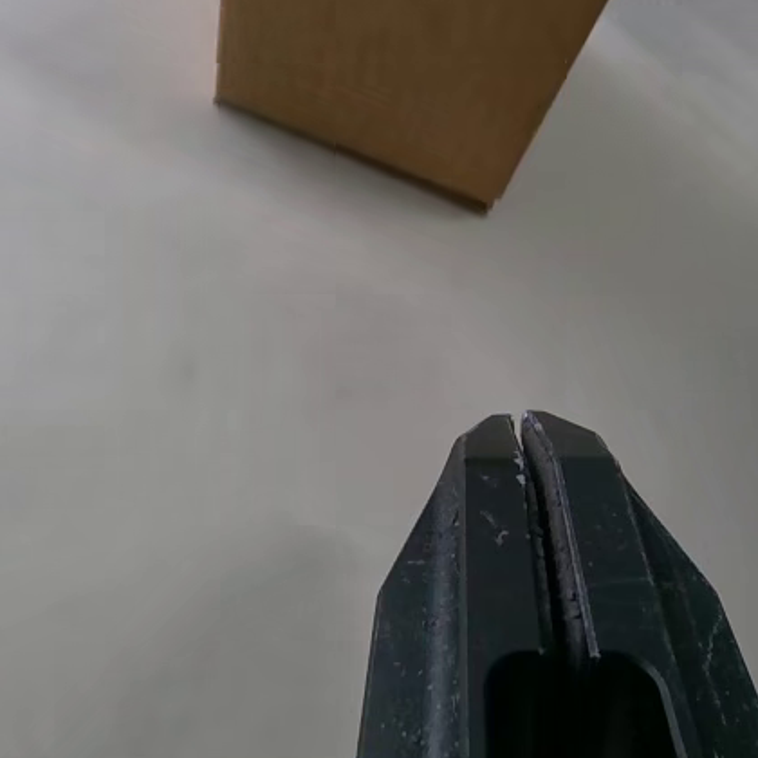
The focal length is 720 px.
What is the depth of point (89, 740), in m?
0.091
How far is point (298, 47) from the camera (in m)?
0.146
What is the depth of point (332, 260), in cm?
14.5
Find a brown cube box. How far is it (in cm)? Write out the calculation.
Position in the image: (421, 60)
Edges: (219, 76), (563, 76)
Apparent span = 563 - 219 = 344 px
Actual span: about 7.3 cm
Distance from the camera = focal length * actual span / apparent span = 720 * 7.3 / 344 = 15.3 cm
